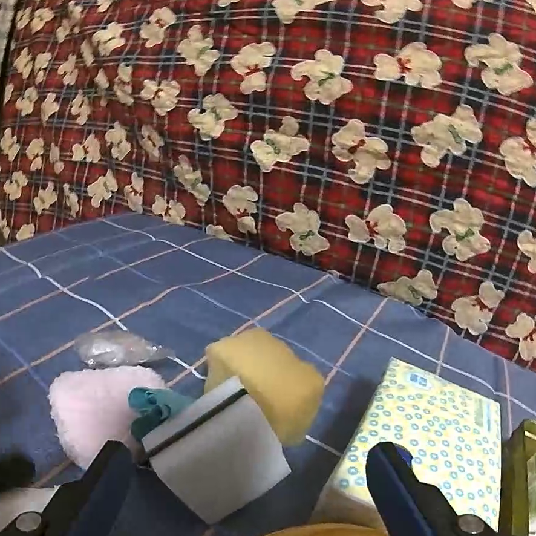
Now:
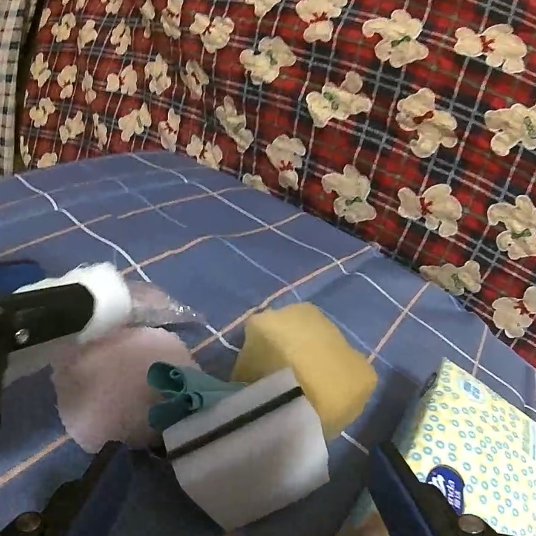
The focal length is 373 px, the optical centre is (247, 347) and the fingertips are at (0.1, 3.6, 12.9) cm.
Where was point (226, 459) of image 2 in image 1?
[194, 454]
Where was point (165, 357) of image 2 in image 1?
[143, 386]
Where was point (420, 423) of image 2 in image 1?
[367, 413]
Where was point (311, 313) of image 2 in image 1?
[261, 335]
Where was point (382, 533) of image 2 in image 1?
[345, 508]
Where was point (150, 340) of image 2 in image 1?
[129, 375]
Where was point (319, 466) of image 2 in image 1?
[278, 459]
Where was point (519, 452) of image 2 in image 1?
[472, 426]
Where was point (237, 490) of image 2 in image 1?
[208, 481]
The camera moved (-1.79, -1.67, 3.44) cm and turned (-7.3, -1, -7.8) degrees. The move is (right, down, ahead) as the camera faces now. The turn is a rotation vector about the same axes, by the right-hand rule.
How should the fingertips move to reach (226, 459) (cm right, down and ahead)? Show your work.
In image 1: (194, 454)
Lens distortion: small
With the camera's turn undone = (194, 454) rotated by (7.3, 1, 7.8) degrees = (191, 397)
Disparity in y = 397 − 459 = -62 px
Pixels from centre = 397 − 347 = 50 px
Depth = (focal length × move down − pixels from centre × move ahead) / disparity = (373 × (-1.67) − 50 × 3.44) / (-62) = (-622.91 − 172) / (-62) = -794.91 / (-62) = 12.8 cm
Right of the camera ≈ -0.7 cm
Down from the camera ≈ 4.0 cm
From the fingertips = (right, down, depth) − fingertips = (-0.7, 4.0, 12.8) − (0.1, 3.6, 12.9) = (-0.8, 0.4, -0.1) cm
Is that point where the fingertips would close? yes
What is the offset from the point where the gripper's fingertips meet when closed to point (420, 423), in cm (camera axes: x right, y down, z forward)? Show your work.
In image 1: (367, 413)
Lens distortion: too large to triangulate
Depth by eye ≈ 16.4 cm
Right of the camera ≈ 8.3 cm
Down from the camera ≈ 3.7 cm
From the fingertips = (right, down, depth) − fingertips = (8.3, 3.7, 16.4) − (0.1, 3.6, 12.9) = (8.2, 0.1, 3.5) cm
Is that point where the fingertips would close? no
